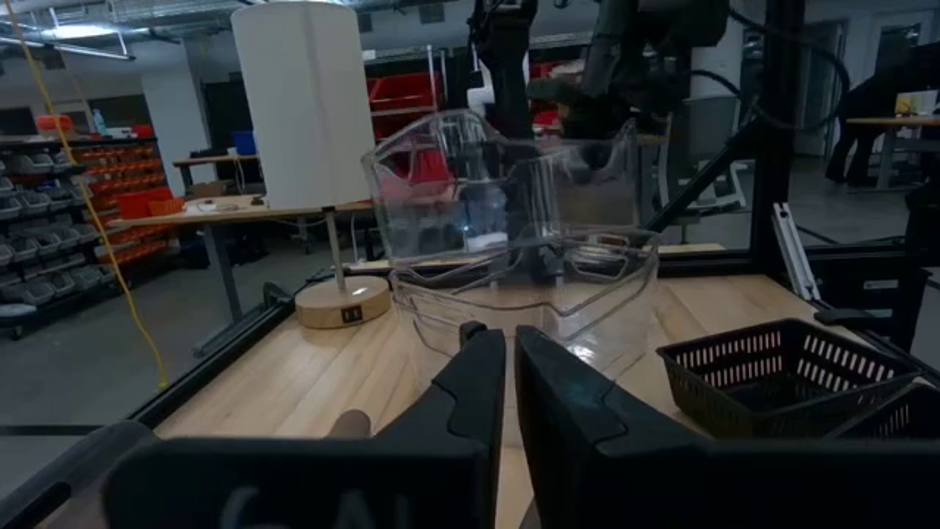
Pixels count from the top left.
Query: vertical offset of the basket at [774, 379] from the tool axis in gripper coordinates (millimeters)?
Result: down by 198 mm
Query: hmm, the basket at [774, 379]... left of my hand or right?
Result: right
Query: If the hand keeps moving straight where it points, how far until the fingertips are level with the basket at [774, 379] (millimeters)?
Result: about 292 mm
